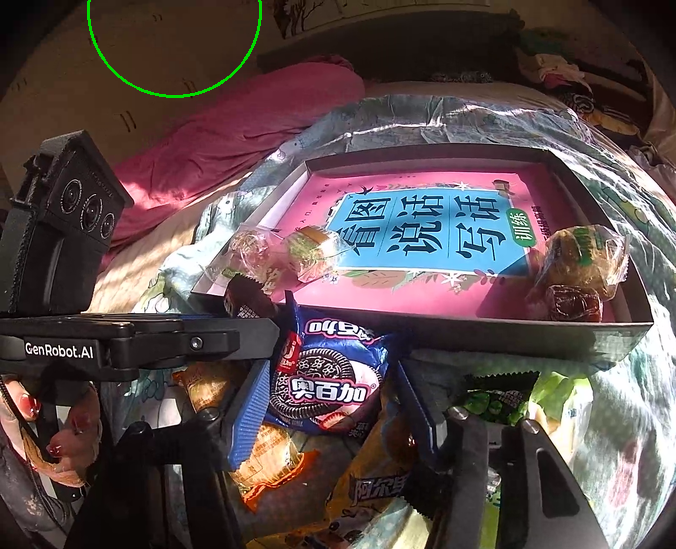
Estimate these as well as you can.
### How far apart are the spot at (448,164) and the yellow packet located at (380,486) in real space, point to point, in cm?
They're about 29.2 cm apart.

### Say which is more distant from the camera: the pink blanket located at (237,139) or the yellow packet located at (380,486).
The pink blanket is further.

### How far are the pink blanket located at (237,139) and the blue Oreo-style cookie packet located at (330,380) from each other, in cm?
Around 64.6 cm, point to point.

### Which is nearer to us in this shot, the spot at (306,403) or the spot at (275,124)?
The spot at (306,403) is closer to the camera.

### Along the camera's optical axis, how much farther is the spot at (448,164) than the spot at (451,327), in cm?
Depth difference is 13.8 cm.

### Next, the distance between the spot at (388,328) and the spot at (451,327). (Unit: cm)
Somewhere around 2.8 cm.

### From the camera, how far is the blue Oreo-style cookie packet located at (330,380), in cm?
It's about 10.4 cm away.

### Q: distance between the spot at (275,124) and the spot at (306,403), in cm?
It comes to 72.7 cm.

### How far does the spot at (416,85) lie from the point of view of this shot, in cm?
About 104.1 cm.

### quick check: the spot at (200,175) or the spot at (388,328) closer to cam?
The spot at (388,328) is nearer the lens.

